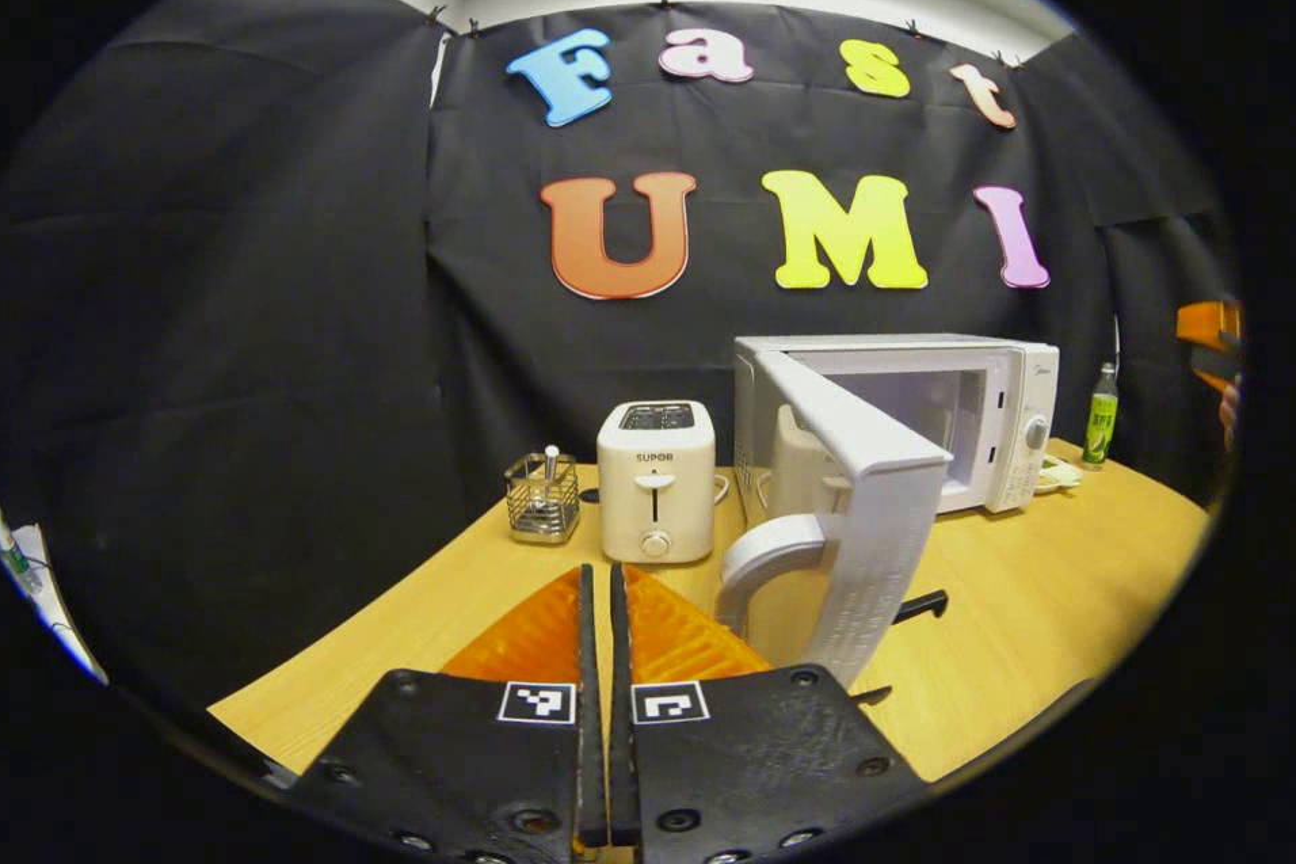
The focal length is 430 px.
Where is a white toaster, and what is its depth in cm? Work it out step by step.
Position in the image: (655, 434)
Edge pixels: (599, 481), (713, 481)
Span in pixels = 713 - 599 = 114 px
Real span ≈ 11.5 cm
Depth = focal length × real span / span in pixels = 430 × 11.5 / 114 = 43.4 cm
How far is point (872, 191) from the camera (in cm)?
71.0
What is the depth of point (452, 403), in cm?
85.9
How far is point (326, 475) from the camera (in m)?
0.619
